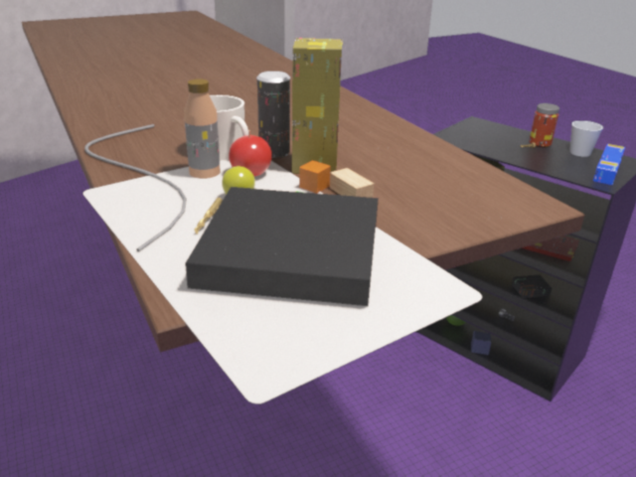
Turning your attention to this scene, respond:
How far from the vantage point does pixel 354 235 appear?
70.8cm

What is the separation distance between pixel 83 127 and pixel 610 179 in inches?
47.94

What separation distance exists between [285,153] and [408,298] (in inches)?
16.72

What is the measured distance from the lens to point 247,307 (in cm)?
63.8

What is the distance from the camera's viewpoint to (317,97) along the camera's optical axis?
2.894 feet

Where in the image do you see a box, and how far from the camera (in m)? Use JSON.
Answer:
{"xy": [287, 246], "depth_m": 0.680}

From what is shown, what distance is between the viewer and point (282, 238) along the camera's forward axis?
0.696m

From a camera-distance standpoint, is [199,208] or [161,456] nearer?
[199,208]

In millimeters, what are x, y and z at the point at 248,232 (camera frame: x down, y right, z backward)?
(-8, -82, -708)

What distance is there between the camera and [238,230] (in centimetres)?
71.1

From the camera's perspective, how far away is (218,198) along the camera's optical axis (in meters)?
0.840

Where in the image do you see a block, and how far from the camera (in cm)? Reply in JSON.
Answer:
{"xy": [351, 184], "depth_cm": 85.4}

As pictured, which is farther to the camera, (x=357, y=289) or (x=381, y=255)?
(x=381, y=255)

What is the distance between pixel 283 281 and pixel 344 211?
160mm

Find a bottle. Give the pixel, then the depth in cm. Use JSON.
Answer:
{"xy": [202, 131], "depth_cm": 88.1}

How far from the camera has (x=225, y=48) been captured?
1692mm

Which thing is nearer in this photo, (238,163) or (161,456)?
(238,163)

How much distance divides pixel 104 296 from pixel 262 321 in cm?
172.5

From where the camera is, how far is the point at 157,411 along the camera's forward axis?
170.2 centimetres

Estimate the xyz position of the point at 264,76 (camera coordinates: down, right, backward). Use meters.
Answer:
(-0.258, -0.084, -0.941)
